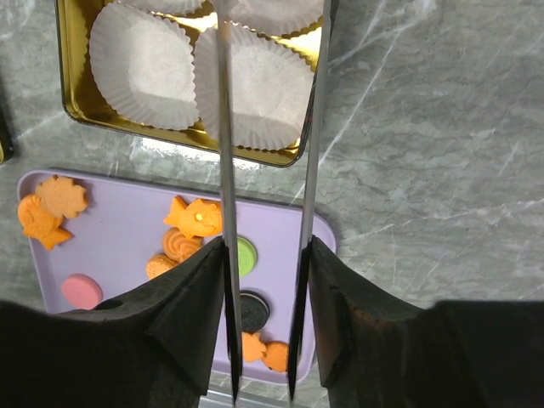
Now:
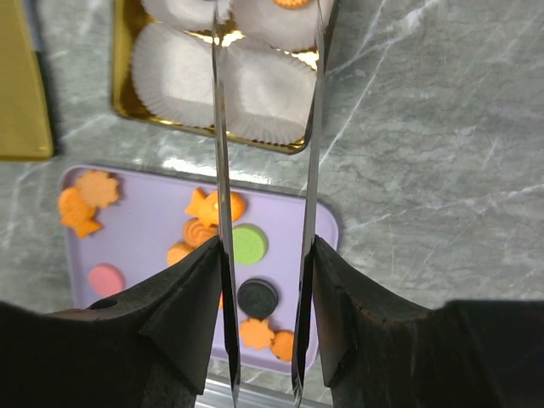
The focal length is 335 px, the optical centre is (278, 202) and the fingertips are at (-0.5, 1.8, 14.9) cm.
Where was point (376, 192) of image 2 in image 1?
[378, 201]
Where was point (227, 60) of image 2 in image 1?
[204, 49]
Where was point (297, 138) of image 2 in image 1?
[289, 142]
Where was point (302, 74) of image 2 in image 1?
[294, 67]
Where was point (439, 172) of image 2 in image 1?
[450, 180]
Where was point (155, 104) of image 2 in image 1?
[123, 102]
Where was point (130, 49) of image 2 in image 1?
[86, 35]
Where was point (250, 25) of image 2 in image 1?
[231, 6]
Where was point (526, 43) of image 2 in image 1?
out of view
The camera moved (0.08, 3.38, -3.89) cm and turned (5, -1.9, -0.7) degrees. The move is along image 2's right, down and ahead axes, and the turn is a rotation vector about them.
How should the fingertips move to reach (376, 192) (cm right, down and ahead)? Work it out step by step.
Same point in image 1: (378, 201)
Lens distortion: small
With the camera's turn undone = (378, 201) rotated by (-5, 1.9, 0.7) degrees = (390, 232)
Shift in y = 232 - 192 = 40 px
Pixels from centre = 232 - 202 = 30 px
Depth = (focal length * move down - pixels from centre * move ahead) / shift = (335 * 3.38 - 30 * (-3.89)) / 40 = (1132.3 - (-116.7)) / 40 = 1249 / 40 = 31.2 cm
Right of the camera = (x - centre x) * depth / focal length = (376 - 278) * 31.2 / 335 = 9.1 cm
Down from the camera = (y - centre y) * depth / focal length = (192 - 202) * 31.2 / 335 = -0.9 cm
From the fingertips = (right, down, depth) - fingertips = (9.1, -0.9, 31.2) - (-0.5, 1.8, 14.9) = (9.6, -2.7, 16.3) cm
Between the fingers? no
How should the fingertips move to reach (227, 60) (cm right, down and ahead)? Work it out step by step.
Same point in image 1: (204, 49)
Lens distortion: small
With the camera's turn undone = (204, 49) rotated by (-5, 1.9, 0.7) degrees = (220, 83)
Shift in y = 83 - 60 = 23 px
Pixels from centre = 83 - 202 = -119 px
Depth = (focal length * move down - pixels from centre * move ahead) / shift = (335 * 3.38 - (-119) * (-3.89)) / 23 = (1132.3 - 462.91) / 23 = 669.39 / 23 = 29.1 cm
Right of the camera = (x - centre x) * depth / focal length = (227 - 278) * 29.1 / 335 = -4.4 cm
Down from the camera = (y - centre y) * depth / focal length = (60 - 202) * 29.1 / 335 = -12.3 cm
From the fingertips = (right, down, depth) - fingertips = (-4.4, -12.3, 29.1) - (-0.5, 1.8, 14.9) = (-3.9, -14.1, 14.2) cm
Between the fingers? no
